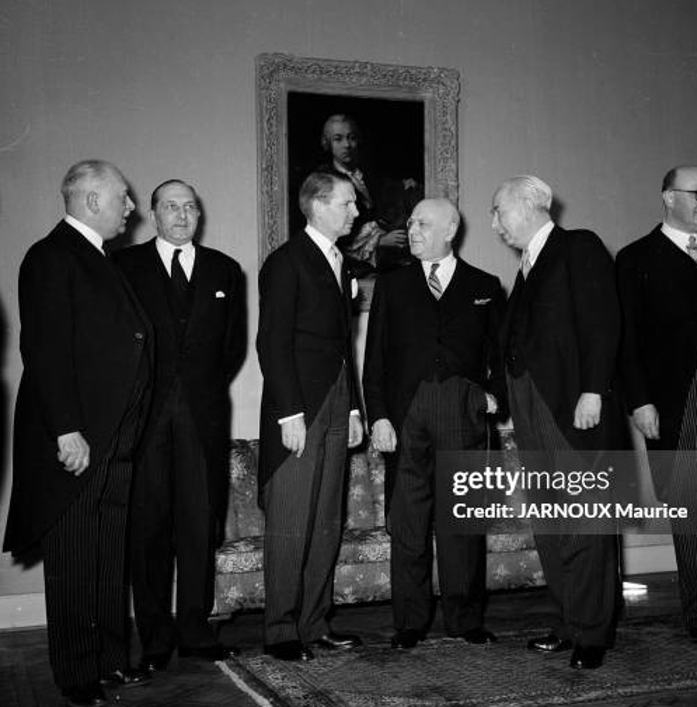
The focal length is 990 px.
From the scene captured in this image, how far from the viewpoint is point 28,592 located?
444cm

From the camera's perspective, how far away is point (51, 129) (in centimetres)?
446

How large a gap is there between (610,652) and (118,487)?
1860 mm

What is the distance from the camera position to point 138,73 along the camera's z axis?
15.1 feet

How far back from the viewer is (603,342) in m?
3.37

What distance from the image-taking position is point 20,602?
14.5ft

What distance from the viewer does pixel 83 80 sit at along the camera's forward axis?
4512 mm

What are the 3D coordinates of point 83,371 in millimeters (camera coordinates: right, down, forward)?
(-854, 56, 3189)

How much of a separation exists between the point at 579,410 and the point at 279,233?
1.95 m

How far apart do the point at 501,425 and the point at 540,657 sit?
175cm

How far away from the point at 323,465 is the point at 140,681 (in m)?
0.96

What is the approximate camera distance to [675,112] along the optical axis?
5.48m

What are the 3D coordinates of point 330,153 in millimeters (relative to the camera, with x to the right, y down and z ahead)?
(-90, -991, 4881)

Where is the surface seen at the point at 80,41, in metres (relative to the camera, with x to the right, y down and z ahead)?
(-1.22, -1.42, 4.51)

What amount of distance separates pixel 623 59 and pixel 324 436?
10.1 feet

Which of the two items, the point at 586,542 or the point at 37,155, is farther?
the point at 37,155

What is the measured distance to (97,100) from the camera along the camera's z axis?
4539 millimetres

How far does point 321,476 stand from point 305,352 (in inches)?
18.0

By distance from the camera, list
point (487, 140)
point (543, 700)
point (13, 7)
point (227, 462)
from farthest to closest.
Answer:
1. point (487, 140)
2. point (13, 7)
3. point (227, 462)
4. point (543, 700)

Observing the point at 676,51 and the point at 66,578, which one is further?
the point at 676,51

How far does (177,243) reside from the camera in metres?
3.71

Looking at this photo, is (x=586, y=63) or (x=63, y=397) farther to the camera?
(x=586, y=63)

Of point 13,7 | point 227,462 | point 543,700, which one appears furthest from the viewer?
point 13,7
